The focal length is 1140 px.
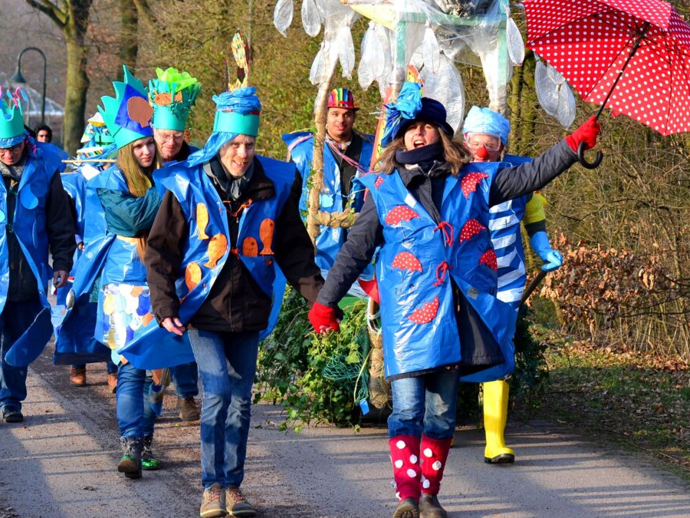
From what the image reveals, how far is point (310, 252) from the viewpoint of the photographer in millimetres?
5272

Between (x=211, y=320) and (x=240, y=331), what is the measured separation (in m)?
0.14

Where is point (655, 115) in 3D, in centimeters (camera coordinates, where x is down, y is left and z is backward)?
(-63, -137, -503)

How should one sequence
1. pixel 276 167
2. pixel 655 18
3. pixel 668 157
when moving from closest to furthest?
pixel 655 18 → pixel 276 167 → pixel 668 157

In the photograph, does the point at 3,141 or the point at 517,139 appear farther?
the point at 517,139

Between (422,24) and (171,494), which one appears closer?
(171,494)

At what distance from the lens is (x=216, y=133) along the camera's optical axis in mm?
5164

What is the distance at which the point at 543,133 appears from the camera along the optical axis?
10.5 meters

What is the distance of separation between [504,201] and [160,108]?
1.93m

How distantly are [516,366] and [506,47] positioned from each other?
77.8 inches

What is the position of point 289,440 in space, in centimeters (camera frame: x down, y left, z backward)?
(107, 33, -671)

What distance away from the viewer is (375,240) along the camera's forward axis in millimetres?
5017

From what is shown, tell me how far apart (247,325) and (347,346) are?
1681 mm

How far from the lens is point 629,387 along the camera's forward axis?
8.56 m

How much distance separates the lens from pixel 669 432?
712 cm

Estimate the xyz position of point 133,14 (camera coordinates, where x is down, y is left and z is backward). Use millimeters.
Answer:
(-4902, 4234, -22750)

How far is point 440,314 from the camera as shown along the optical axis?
4816 millimetres

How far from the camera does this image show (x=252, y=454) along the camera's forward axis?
6.34m

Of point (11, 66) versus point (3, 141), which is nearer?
point (3, 141)

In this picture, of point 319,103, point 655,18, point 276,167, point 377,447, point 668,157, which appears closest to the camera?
point 655,18

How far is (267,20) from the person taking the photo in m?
14.6

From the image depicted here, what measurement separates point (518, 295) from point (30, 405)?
11.4 feet

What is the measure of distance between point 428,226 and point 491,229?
136 centimetres
